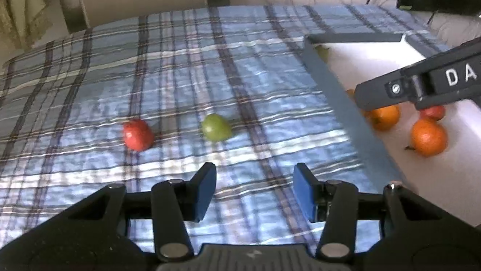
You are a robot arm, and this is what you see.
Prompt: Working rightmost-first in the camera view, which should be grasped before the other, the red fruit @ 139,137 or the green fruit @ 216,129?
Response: The green fruit.

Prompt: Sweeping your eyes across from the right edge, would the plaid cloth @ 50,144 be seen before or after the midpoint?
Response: After.

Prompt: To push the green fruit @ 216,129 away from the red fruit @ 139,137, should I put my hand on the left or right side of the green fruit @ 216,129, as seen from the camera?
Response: Left.

